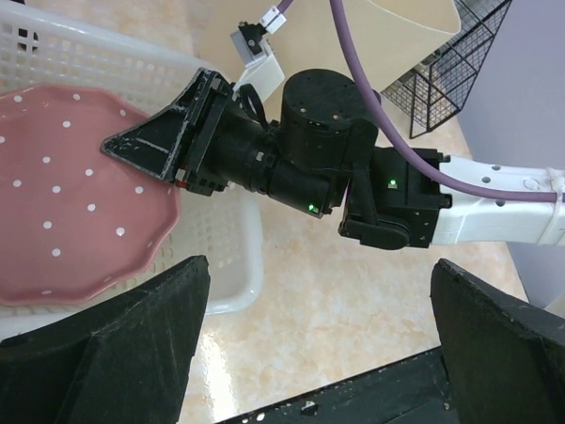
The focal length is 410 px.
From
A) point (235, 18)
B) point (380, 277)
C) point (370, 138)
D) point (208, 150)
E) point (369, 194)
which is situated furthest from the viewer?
point (380, 277)

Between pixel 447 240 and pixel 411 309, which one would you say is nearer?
pixel 447 240

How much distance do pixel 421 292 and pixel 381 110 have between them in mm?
450

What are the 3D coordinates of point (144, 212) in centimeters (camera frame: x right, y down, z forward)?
(-12.3, 0.0, 37.6)

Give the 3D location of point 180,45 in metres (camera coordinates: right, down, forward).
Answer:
(-0.138, -0.227, 0.567)

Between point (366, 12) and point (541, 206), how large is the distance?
218 mm

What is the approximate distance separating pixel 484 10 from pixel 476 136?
29.4 centimetres

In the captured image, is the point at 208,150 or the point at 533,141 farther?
the point at 533,141

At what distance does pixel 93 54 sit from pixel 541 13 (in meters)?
0.898

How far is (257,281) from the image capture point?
0.365 meters

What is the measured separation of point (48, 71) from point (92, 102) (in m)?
0.049

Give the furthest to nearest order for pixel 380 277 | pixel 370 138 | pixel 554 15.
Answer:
1. pixel 554 15
2. pixel 380 277
3. pixel 370 138

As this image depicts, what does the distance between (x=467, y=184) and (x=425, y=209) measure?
0.111 ft

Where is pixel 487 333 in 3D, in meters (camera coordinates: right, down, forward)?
(0.050, 0.030, 0.095)

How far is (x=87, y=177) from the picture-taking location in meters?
0.377

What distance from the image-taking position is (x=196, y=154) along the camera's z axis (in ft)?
1.057

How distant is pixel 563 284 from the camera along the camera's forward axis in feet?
2.655

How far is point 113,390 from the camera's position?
3.28 inches

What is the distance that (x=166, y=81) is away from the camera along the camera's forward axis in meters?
0.433

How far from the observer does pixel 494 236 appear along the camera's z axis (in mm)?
302

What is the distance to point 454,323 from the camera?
0.118 metres

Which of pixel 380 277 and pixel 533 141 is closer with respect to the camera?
pixel 380 277

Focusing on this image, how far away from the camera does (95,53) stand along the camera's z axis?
0.388 metres
